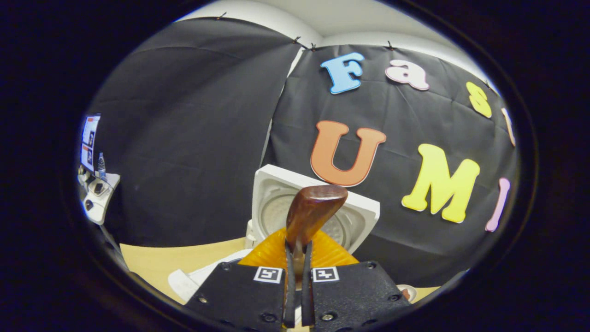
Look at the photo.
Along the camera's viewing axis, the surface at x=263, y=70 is 27 inches out.
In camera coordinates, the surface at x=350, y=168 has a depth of 24 inches.
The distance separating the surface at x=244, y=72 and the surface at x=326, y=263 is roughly 37 inches.
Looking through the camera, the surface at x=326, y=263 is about 3 inches away.
